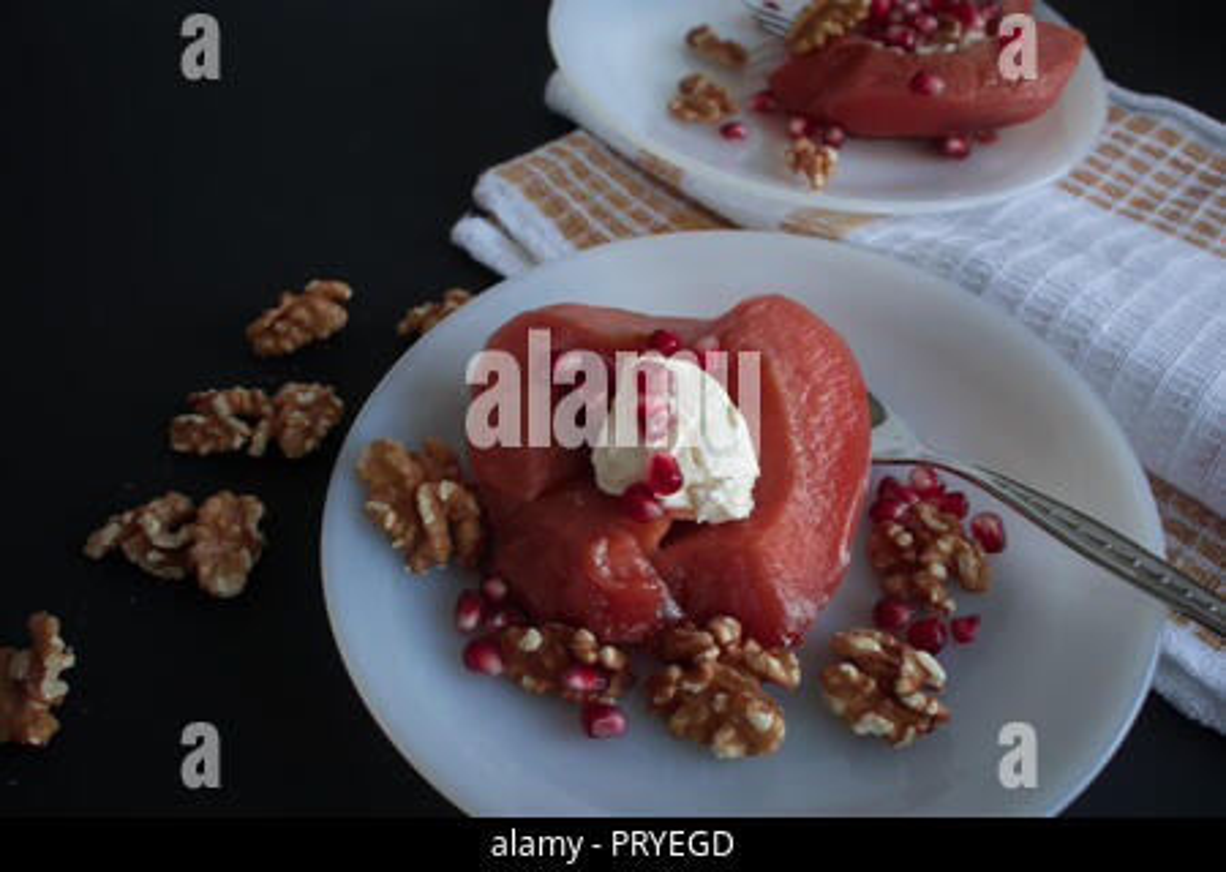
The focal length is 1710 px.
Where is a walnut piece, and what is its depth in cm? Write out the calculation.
Pixel: (189, 540)
Endpoints: (91, 535), (262, 543)
Apparent size = sqrt((262 - 91)^2 + (543 - 535)^2) = 171 px
Actual size ≈ 4.2 cm
Distance from the camera = focal length * actual size / apparent size = 1710 * 4.2 / 171 = 42.0 cm
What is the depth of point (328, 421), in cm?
45.1
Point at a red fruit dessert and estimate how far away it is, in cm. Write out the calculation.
Pixel: (668, 551)
Endpoints: (491, 559), (867, 426)
Apparent size = sqrt((867 - 491)^2 + (559 - 426)^2) = 399 px
Actual size ≈ 9.1 cm
Distance from the camera = focal length * actual size / apparent size = 1710 * 9.1 / 399 = 39.0 cm
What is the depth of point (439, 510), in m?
0.394
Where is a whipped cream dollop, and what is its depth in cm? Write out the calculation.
Pixel: (685, 440)
Endpoints: (619, 391), (753, 502)
Apparent size = sqrt((753 - 619)^2 + (502 - 391)^2) = 174 px
Actual size ≈ 3.9 cm
Distance from the camera = focal length * actual size / apparent size = 1710 * 3.9 / 174 = 38.3 cm
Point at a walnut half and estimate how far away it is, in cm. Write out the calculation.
Pixel: (884, 688)
Endpoints: (832, 649), (941, 723)
Apparent size = sqrt((941 - 832)^2 + (723 - 649)^2) = 132 px
Actual size ≈ 2.9 cm
Distance from the camera = focal length * actual size / apparent size = 1710 * 2.9 / 132 = 37.6 cm
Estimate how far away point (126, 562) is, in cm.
42.4
